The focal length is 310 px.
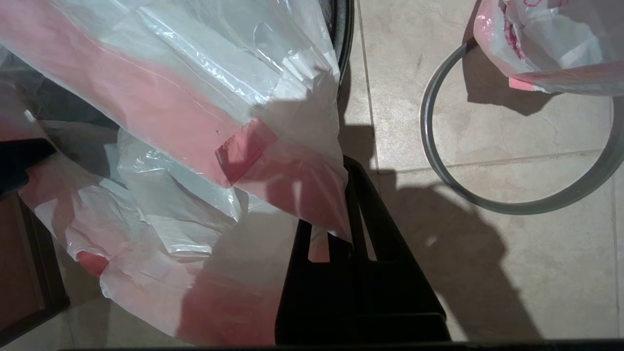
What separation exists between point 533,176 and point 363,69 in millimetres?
277

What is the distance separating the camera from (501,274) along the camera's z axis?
454mm

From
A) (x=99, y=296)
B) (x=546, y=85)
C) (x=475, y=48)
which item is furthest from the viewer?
(x=99, y=296)

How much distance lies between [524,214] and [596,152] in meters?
0.120

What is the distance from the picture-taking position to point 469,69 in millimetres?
424

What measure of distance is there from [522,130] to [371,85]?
0.703ft

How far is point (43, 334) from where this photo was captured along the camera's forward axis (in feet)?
2.036

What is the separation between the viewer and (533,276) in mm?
447

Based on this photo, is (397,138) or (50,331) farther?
(50,331)

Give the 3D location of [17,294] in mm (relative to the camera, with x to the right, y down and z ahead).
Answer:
(-503, 201, 532)

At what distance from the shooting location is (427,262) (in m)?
0.471

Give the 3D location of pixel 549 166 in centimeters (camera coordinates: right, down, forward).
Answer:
(32.1, -1.3, 42.4)

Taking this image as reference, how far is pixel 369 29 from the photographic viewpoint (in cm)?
43.8

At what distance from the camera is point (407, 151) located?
0.453m

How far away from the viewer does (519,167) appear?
1.412ft

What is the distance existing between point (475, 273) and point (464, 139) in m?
0.198

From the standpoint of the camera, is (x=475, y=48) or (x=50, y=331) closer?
(x=475, y=48)

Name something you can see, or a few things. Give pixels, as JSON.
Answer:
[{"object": "grey hoop", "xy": [527, 210]}]
